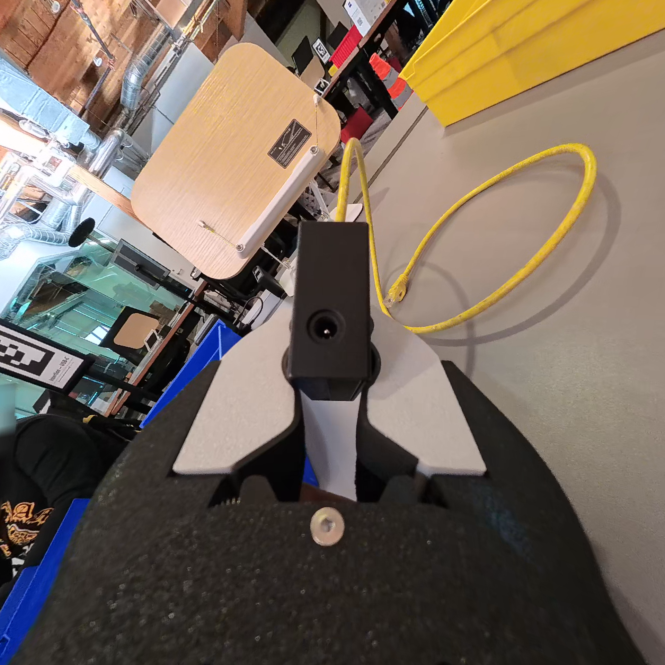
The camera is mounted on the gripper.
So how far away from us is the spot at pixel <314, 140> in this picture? The spot at pixel <314, 140> sits about 45.0 cm away.
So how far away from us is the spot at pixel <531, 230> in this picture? The spot at pixel <531, 230> sits about 22.1 cm away.
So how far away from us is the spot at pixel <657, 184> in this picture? The spot at pixel <657, 184> sits about 17.1 cm away.
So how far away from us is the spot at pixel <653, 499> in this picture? The spot at pixel <653, 499> sits about 11.1 cm away.
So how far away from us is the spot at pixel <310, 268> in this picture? The spot at pixel <310, 268> sits about 8.7 cm away.
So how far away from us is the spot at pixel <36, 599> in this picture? The spot at pixel <36, 599> sits about 47.0 cm away.
